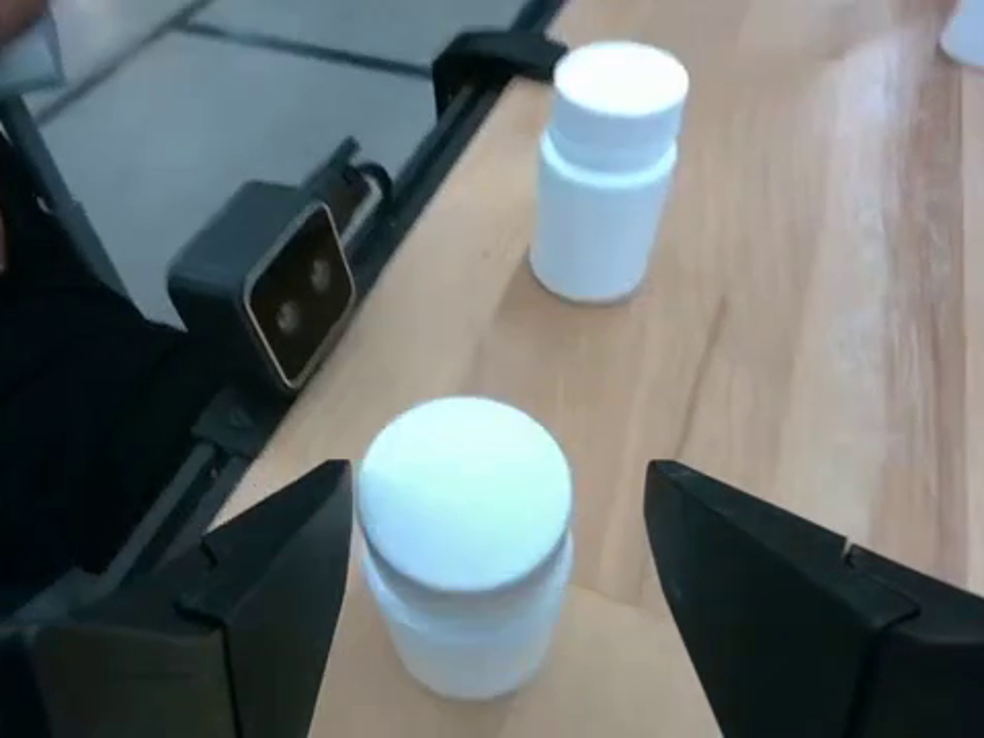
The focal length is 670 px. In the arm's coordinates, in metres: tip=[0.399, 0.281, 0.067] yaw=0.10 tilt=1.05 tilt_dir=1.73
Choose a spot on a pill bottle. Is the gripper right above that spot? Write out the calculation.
Pill bottle: at (468, 542)
Spot straight below the gripper: (493, 484)
Offset right in the image ≈ -0.004 m
Offset up in the image ≈ -0.012 m
Image right, in the arm's axes = (cos(yaw), sin(yaw)) = (cos(0.10), sin(0.10)) = (0.995, 0.100)
Image up, in the arm's axes = (-sin(yaw), cos(yaw)) = (-0.100, 0.995)
Move = offset right × image right + offset up × image up = -0.004 × (0.995, 0.100) + (-0.012) × (-0.100, 0.995) = (-0.003, -0.012) m
Target = tip + move = (0.399, 0.281) + (-0.003, -0.012) = (0.396, 0.269) m
Length of the move = √((-0.003)² + (-0.012)²) = 0.012 m
Lined up (within 0.02 m)? 0.012 < 0.02, so yes
